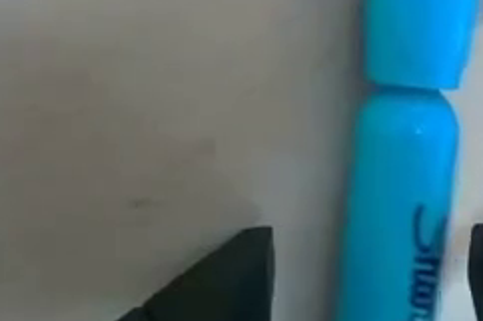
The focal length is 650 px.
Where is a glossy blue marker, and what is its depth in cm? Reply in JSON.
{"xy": [402, 220], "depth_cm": 9.3}
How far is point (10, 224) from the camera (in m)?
0.090
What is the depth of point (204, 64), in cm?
9.6
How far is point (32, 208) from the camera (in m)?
0.091
